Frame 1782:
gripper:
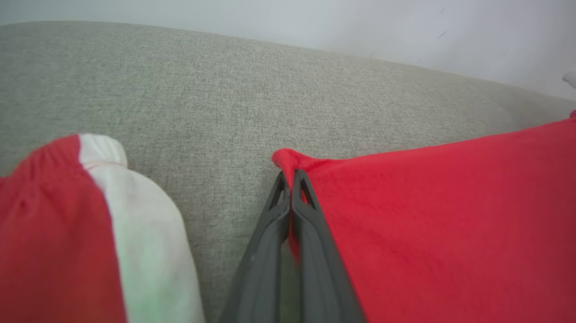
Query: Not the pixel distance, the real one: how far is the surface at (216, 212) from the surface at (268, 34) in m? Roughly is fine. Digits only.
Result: 0.33
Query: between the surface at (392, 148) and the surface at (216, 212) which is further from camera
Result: surface at (392, 148)
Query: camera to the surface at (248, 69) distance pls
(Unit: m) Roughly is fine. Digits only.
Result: 0.16
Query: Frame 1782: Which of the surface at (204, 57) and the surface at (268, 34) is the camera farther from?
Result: surface at (268, 34)
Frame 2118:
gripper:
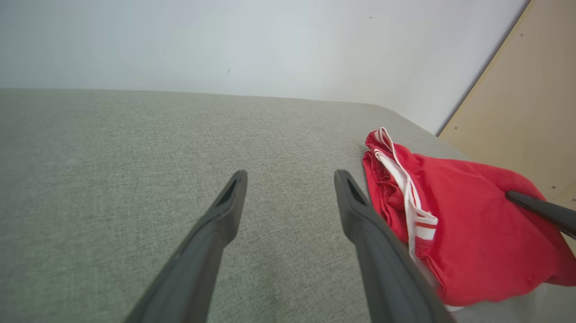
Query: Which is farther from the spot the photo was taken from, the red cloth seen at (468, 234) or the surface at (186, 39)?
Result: surface at (186, 39)
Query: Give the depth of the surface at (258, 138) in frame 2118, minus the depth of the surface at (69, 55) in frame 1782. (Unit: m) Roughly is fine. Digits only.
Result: 0.12
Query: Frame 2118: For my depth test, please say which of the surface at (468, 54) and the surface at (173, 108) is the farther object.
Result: surface at (468, 54)
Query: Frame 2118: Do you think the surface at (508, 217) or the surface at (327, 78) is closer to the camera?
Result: surface at (508, 217)
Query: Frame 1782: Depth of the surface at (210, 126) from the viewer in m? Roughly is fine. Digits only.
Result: 0.12
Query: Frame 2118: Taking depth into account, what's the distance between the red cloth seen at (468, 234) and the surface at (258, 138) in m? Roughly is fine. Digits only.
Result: 0.23
